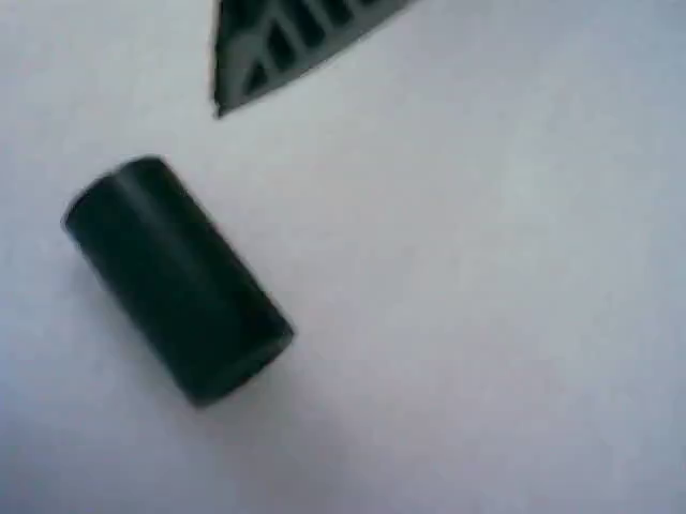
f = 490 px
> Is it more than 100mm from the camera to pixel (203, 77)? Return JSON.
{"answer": true}
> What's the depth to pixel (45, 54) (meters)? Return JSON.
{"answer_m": 0.177}
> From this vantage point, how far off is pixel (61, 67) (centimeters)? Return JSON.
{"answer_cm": 17.8}
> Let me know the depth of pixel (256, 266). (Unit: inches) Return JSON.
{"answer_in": 7.8}
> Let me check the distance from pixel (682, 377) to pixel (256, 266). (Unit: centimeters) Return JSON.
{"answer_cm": 18.8}
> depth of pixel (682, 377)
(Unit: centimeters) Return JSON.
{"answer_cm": 20.9}
